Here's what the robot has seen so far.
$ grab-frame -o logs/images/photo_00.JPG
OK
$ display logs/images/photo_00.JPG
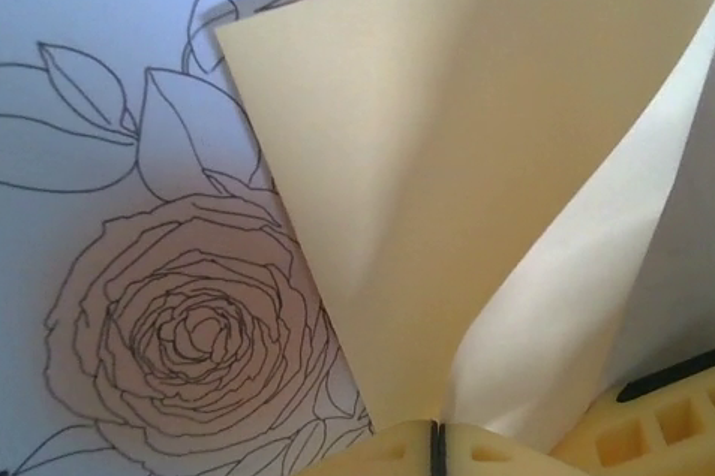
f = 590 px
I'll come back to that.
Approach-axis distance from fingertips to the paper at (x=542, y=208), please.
19 millimetres

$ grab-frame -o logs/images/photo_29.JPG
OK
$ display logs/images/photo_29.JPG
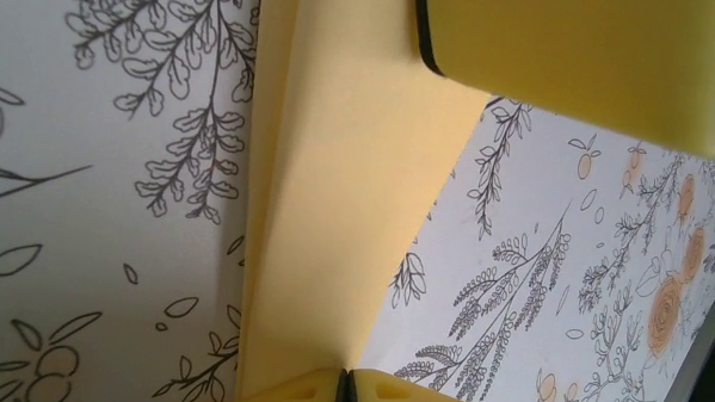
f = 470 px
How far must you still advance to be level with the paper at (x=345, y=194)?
7 millimetres

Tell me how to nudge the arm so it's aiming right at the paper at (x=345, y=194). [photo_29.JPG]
0 millimetres to the left; 39 millimetres up

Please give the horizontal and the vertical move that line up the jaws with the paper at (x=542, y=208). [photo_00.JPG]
17 millimetres to the right; 35 millimetres up

